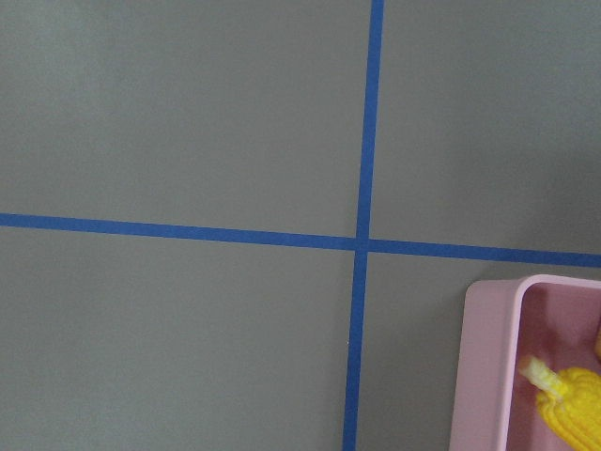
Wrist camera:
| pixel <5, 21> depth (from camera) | 14.0 in. |
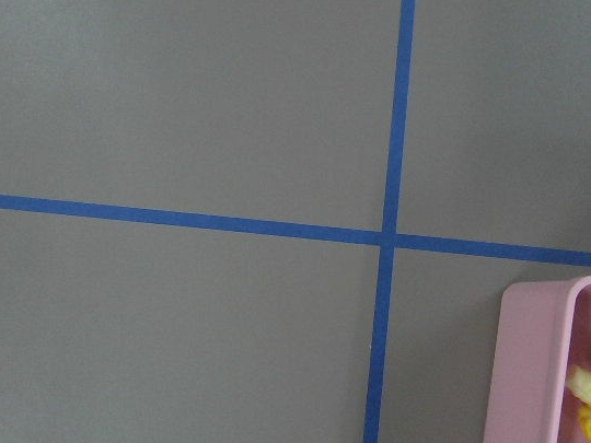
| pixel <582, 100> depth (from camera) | 14.5 in. |
